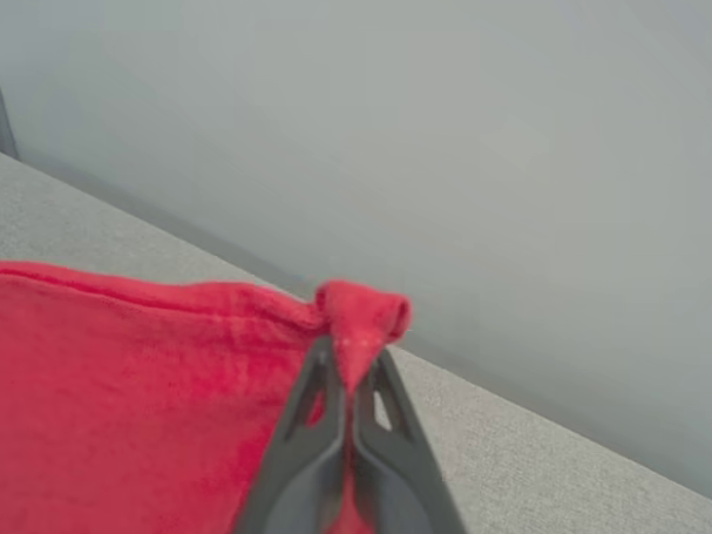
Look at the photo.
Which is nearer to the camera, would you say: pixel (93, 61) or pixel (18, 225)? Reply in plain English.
Of pixel (93, 61) and pixel (18, 225), nearest the camera position is pixel (18, 225).
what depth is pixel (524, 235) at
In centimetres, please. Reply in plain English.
Pixel (524, 235) has a depth from the camera of 51.2 cm.
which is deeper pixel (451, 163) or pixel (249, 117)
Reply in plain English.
Between pixel (451, 163) and pixel (249, 117), the greater distance from the camera belongs to pixel (249, 117).
